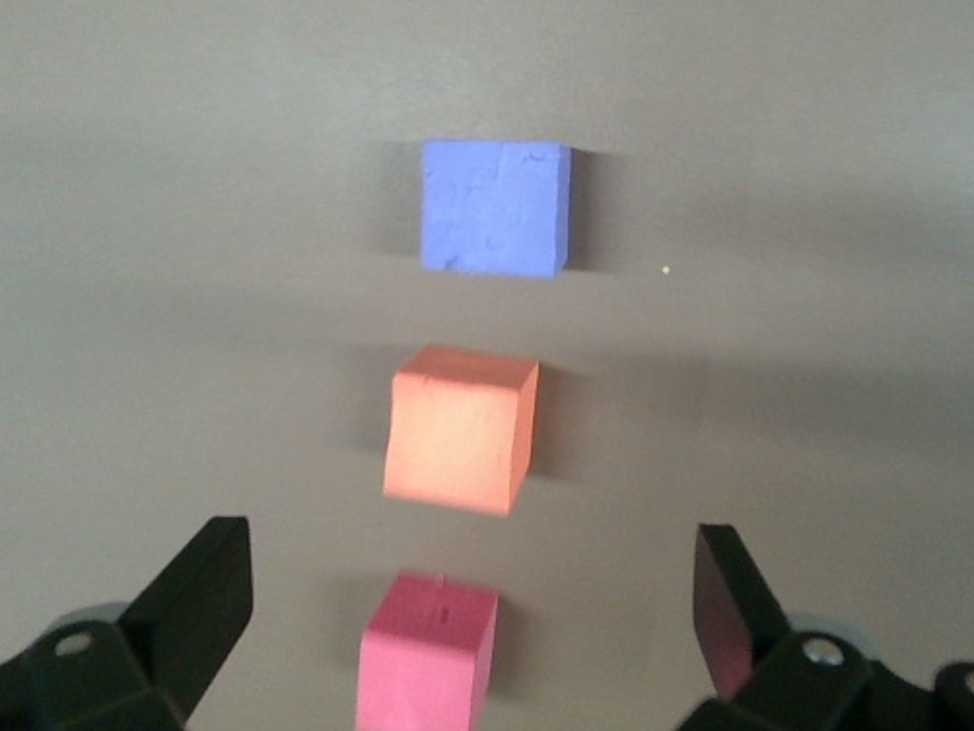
Q1. how far ahead of the gripper tips is the orange block along its axis
(Unit: inches) Roughly is fine.
A1. 7 inches

Q2. Tell me the along-axis distance from the gripper's tips to the purple-blue cube. (Unit: inches) Roughly is fine.
A2. 7 inches

Q3. What direction, left or right, puts the gripper in line with the orange block?
A3. Left

Q4. How far vertically does the purple-blue cube sit from the gripper's forward line, in the gripper's own frame? (Unit: inches) Roughly is fine.
A4. 3 inches up

